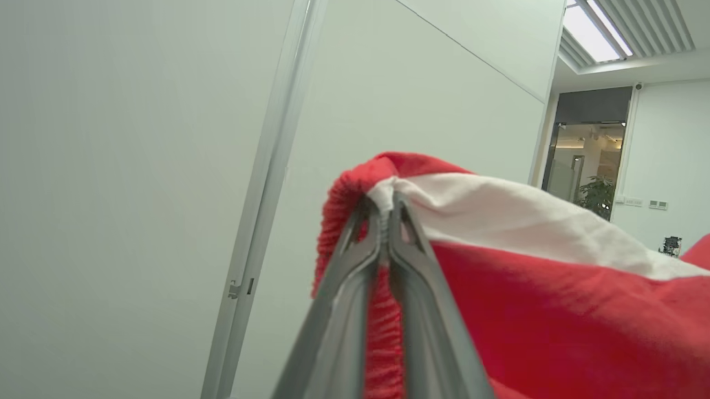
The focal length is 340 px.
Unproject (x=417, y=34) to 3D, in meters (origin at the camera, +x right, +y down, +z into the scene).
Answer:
(0.163, -0.428, 0.837)

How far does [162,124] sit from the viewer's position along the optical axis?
1.853ft

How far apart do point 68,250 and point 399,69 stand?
0.75 meters

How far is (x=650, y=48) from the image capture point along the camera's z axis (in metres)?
2.68

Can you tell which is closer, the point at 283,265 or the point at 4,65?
the point at 4,65

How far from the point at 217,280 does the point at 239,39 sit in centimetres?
45.1

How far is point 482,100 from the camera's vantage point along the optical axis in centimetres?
100.9

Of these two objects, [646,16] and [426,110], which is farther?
[646,16]

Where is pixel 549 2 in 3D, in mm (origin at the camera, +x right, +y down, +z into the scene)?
(715, -727, 1147)

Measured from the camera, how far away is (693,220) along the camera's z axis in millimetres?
2623

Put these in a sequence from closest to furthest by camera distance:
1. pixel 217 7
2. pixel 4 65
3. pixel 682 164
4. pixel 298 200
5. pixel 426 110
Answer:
1. pixel 4 65
2. pixel 217 7
3. pixel 298 200
4. pixel 426 110
5. pixel 682 164

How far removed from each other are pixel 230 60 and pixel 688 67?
12.663ft

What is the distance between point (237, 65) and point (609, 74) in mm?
3832

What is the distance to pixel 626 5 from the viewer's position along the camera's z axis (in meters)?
2.32

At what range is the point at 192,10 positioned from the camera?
56.4 cm

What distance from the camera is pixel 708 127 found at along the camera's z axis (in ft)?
8.58

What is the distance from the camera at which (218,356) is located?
67.1 centimetres

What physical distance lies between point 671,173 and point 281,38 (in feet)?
12.11

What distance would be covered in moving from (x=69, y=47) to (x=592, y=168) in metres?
4.10

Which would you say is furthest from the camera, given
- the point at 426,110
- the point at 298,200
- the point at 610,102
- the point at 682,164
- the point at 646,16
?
the point at 610,102

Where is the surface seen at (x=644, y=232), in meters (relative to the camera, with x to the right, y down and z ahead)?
(2.659, 0.305, 2.890)

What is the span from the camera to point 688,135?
8.947 feet

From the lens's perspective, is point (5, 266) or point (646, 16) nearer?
point (5, 266)
